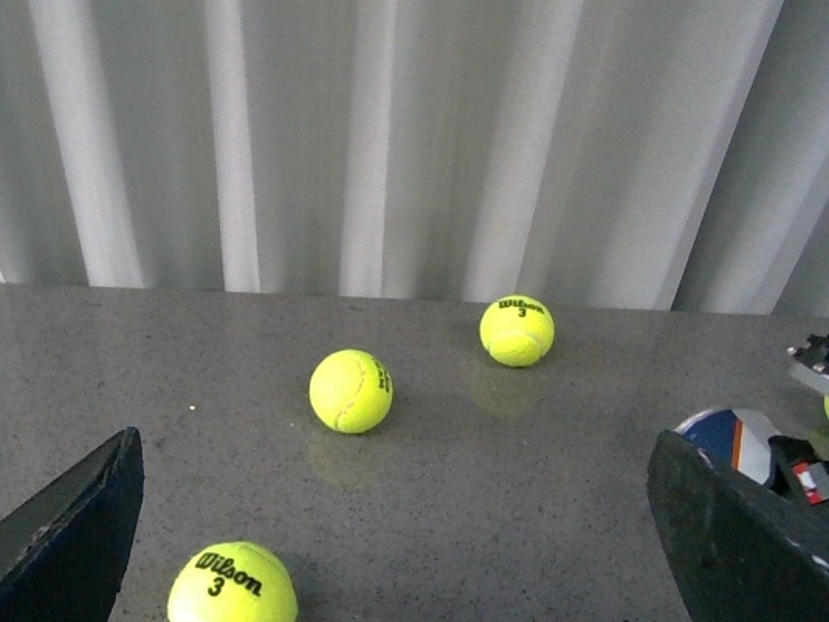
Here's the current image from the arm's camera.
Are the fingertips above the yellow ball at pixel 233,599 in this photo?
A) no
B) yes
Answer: B
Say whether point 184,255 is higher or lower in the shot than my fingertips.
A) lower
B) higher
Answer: B
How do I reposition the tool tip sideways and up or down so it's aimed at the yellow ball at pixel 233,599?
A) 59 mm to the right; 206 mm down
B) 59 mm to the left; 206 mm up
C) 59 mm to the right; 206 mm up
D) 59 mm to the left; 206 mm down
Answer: D
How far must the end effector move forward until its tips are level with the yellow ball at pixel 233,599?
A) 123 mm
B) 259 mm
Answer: A
